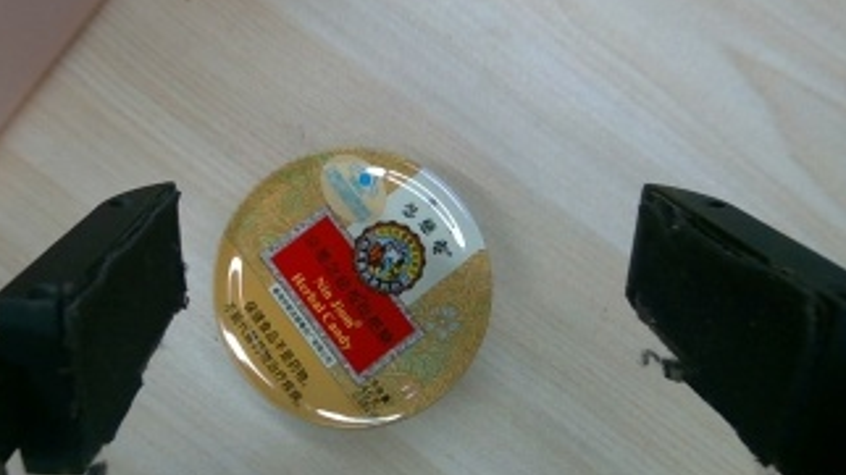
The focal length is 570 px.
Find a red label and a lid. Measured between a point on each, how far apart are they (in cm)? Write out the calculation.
Red label: at (363, 321), depth ~ 14.1 cm
Lid: at (353, 266), depth ~ 14.2 cm
Offset in the image plane ~ 1.4 cm
Depth offset = 14.2 - 14.1 = 0.1 cm
Distance = sqrt(offset in the image plane**2 + depth offset**2) = sqrt(1.4**2 + 0.1**2) = 1.4 cm
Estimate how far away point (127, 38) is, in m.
0.17
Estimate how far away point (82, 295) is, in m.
0.06
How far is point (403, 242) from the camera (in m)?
0.14
